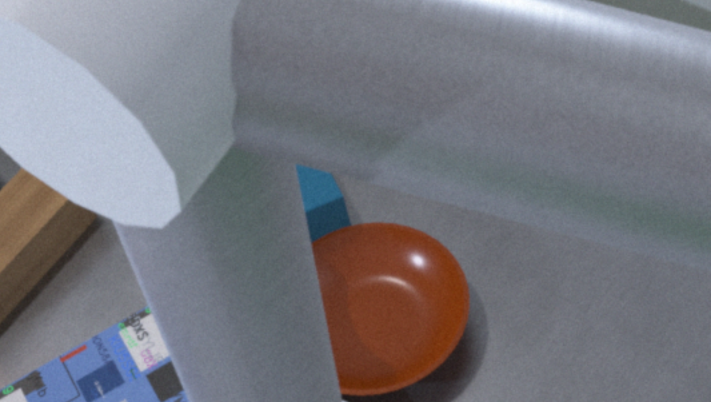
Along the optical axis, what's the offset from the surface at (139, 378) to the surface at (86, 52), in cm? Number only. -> -46.0
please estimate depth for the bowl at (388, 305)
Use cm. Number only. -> 72.7
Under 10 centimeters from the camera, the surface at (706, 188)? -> nope
